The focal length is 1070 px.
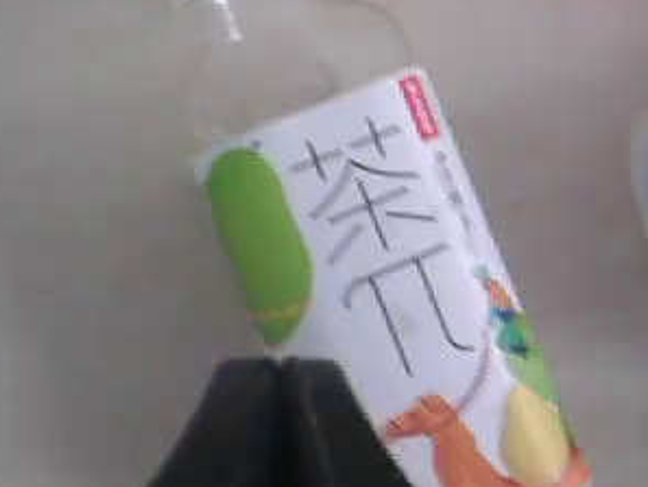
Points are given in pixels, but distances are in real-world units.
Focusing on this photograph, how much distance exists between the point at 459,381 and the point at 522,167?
0.290 ft

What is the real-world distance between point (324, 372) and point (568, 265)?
0.22 m

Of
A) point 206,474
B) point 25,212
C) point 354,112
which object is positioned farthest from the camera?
point 25,212

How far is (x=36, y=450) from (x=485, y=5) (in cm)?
18.1

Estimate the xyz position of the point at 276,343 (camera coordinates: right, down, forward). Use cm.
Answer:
(-1.2, 2.4, 25.9)

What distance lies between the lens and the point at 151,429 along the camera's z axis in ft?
1.00

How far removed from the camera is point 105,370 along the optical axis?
0.994ft

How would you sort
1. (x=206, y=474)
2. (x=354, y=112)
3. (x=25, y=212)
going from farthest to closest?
(x=25, y=212)
(x=354, y=112)
(x=206, y=474)

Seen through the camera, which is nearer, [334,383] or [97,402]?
[334,383]

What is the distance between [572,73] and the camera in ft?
1.05

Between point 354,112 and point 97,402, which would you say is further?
point 97,402

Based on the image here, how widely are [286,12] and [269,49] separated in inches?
0.43

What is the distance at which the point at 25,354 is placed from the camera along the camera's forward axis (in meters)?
0.30

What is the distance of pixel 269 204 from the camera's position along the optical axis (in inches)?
9.77

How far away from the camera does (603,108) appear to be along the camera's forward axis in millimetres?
320

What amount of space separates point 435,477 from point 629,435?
0.10m

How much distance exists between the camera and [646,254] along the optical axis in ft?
1.06

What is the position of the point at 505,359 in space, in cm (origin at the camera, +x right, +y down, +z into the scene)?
(4.2, 2.7, 25.7)

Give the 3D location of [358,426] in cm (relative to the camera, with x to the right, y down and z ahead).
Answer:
(0.3, 1.6, 9.9)

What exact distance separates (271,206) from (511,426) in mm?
75

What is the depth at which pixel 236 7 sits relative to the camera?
0.900 ft

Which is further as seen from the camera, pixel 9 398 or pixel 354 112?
pixel 9 398

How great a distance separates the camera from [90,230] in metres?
0.30
